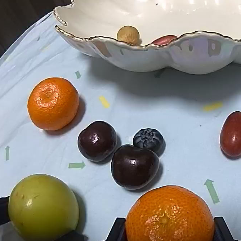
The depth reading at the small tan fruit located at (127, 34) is 217 mm.
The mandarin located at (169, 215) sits 90 mm from the camera.
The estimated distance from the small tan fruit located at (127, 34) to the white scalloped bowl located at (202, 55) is 111 mm.
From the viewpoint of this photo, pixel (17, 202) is 117 mm away.
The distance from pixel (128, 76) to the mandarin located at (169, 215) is 149 mm.
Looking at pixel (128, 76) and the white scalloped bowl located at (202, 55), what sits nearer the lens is the white scalloped bowl located at (202, 55).
